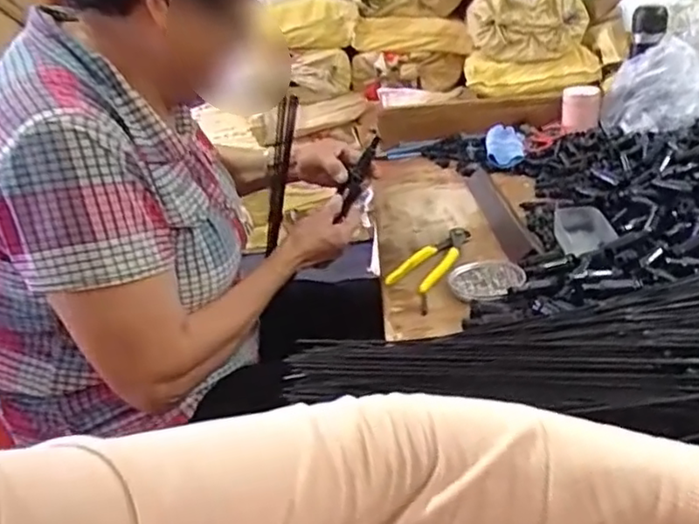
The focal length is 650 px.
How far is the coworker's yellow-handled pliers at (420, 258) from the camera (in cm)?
85.0
